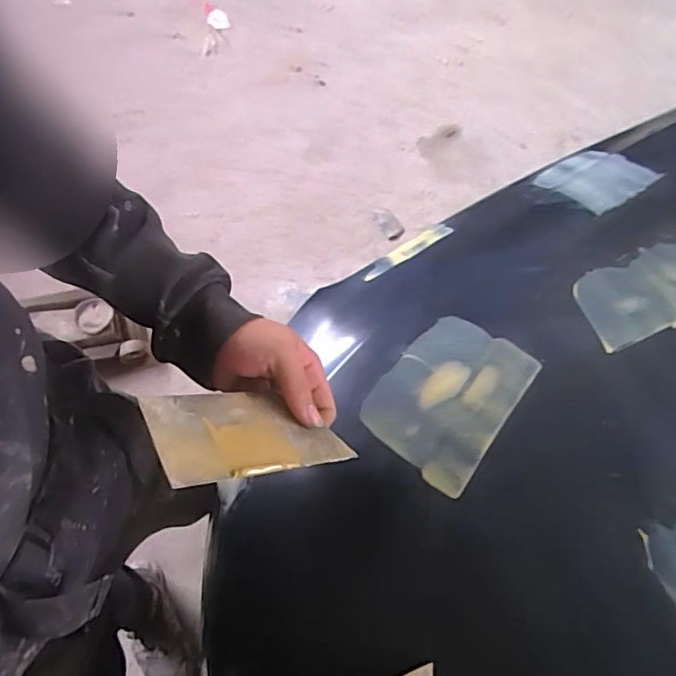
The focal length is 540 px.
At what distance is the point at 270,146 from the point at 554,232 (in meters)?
1.62

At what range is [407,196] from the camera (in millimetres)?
2045

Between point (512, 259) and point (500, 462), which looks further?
point (512, 259)

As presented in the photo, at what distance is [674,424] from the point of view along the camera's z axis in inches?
21.06

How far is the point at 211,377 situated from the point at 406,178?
181.6 cm

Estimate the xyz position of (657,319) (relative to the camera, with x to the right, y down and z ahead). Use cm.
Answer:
(34.2, -1.9, 57.9)

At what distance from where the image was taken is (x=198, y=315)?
0.41 m

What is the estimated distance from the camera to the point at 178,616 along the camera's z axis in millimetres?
1362

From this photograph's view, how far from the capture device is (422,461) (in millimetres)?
528

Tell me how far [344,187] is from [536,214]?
1.47 metres

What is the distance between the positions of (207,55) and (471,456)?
7.619 ft

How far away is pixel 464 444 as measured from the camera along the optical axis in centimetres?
52.7

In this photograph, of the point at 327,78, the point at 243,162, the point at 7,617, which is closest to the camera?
the point at 7,617

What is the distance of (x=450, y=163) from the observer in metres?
2.17

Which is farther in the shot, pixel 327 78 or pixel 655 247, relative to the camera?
pixel 327 78

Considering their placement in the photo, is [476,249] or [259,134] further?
[259,134]

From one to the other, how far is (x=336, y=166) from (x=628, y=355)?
5.579 feet

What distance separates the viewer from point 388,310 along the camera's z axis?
627mm

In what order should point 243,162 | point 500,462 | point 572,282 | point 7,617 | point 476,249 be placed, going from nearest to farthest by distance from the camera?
point 7,617, point 500,462, point 572,282, point 476,249, point 243,162

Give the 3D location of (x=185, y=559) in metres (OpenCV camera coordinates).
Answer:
(-0.390, 0.566, 1.383)

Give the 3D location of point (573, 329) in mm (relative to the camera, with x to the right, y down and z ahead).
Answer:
(249, -9, 572)

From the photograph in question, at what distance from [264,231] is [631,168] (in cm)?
134.9

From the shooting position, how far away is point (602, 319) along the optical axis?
1.885 feet
